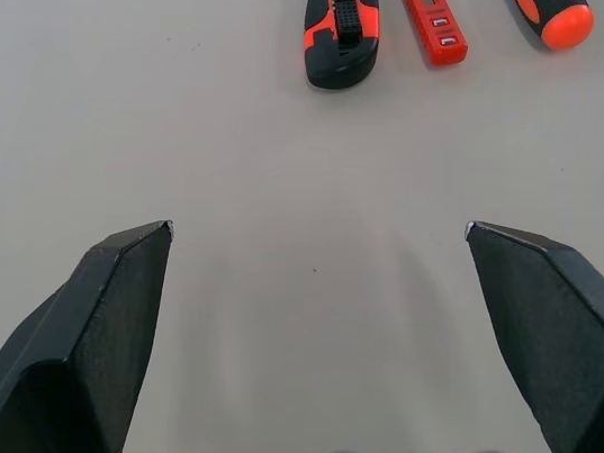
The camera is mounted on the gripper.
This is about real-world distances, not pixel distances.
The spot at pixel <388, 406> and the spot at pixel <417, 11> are 19 cm apart.
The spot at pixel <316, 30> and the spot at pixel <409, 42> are 5 cm apart.
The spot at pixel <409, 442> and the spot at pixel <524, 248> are 9 cm apart.
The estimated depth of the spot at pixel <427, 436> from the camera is 14 cm.
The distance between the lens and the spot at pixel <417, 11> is 22 cm.
